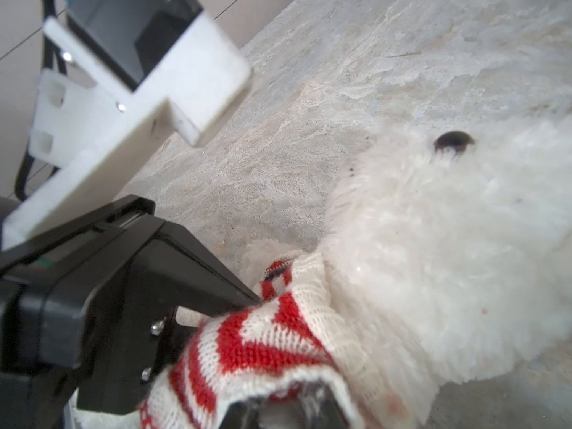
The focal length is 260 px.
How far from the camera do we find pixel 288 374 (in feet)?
0.24

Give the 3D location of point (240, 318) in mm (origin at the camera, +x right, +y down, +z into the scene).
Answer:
(-17, 37, 93)

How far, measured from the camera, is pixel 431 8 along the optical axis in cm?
36.0

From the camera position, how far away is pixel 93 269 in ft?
0.23

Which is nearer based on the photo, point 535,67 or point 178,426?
point 178,426

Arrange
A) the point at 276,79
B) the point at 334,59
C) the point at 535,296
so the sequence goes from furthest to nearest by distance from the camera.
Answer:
the point at 276,79
the point at 334,59
the point at 535,296

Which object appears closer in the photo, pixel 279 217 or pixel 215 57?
pixel 215 57

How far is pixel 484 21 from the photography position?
0.31 metres

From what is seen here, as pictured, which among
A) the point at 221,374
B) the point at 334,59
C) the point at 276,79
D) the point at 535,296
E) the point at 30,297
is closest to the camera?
the point at 30,297

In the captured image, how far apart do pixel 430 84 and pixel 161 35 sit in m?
0.29

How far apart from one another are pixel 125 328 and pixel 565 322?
16.5cm

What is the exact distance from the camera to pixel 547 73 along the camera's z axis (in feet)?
0.79

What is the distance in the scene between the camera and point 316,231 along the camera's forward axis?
0.753ft

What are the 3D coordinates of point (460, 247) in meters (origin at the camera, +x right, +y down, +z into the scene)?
(0.064, 0.012, 0.096)

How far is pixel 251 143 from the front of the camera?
0.34 meters

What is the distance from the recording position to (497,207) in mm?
96

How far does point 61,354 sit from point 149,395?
0.160 ft

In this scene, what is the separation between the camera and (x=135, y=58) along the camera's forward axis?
0.245 ft

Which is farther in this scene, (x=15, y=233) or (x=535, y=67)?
(x=535, y=67)

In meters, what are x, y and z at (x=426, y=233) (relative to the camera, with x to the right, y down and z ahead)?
(0.054, 0.007, 0.102)

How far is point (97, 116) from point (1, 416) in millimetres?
83

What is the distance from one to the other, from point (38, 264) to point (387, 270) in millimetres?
112

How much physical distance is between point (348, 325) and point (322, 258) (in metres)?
0.03
